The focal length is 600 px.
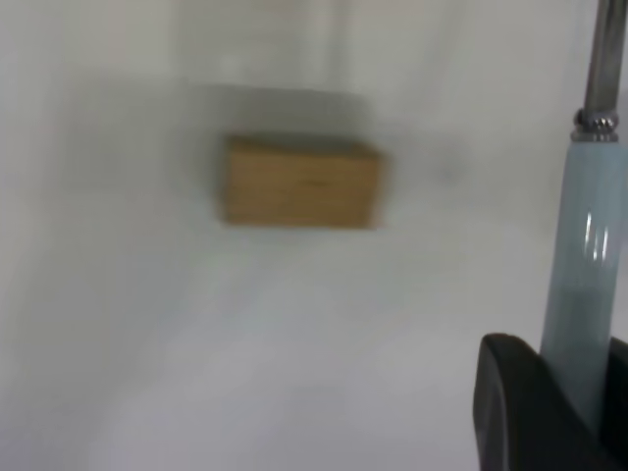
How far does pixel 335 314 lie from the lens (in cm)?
28.5

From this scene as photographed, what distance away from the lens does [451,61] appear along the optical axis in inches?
10.00

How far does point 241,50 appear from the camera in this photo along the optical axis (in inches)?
9.32

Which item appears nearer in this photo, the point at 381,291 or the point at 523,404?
the point at 523,404

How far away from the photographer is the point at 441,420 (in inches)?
12.54

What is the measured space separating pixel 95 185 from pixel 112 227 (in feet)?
0.06

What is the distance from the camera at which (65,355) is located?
266 millimetres

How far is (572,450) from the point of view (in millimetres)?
84

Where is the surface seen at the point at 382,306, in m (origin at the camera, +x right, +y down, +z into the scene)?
(0.030, 0.031, 0.289)

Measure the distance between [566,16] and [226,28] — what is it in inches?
5.62

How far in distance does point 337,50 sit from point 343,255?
3.53 inches

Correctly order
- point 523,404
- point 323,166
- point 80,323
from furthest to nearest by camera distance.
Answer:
1. point 80,323
2. point 323,166
3. point 523,404

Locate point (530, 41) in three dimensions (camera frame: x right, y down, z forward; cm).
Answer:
(8.9, -8.5, 25.7)

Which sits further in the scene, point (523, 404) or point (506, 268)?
point (506, 268)

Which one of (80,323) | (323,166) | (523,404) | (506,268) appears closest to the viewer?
(523,404)

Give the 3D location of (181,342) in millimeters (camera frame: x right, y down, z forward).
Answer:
(-64, 46, 275)

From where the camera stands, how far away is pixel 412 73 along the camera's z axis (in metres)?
0.25

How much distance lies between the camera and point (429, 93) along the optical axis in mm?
257

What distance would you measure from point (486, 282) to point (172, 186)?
155mm

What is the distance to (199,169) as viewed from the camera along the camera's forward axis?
0.25 meters

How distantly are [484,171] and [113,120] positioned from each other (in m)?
0.16

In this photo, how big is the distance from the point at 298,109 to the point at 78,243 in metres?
0.11

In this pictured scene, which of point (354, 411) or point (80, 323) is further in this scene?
point (354, 411)
